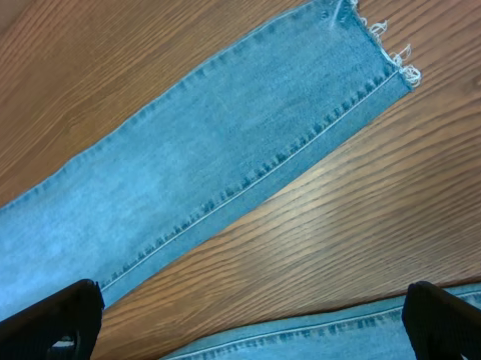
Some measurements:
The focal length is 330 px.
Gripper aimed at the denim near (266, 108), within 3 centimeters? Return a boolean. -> True
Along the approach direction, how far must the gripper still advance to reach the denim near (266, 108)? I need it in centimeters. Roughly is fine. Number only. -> 26
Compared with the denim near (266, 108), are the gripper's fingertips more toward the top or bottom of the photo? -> Bottom
